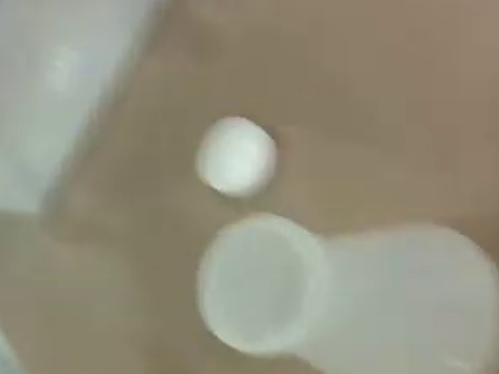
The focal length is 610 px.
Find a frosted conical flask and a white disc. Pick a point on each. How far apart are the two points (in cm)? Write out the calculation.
Frosted conical flask: at (355, 306), depth ≈ 20.5 cm
White disc: at (236, 155), depth ≈ 42.9 cm
Gap across the image ≈ 9.6 cm
Depth gap = 42.9 − 20.5 = 22.4 cm
Total distance = √(gap across the image² + depth gap²) = √(9.6² + 22.4²) = 24.4 cm
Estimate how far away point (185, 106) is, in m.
0.48
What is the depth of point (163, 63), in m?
0.51
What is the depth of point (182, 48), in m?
0.50
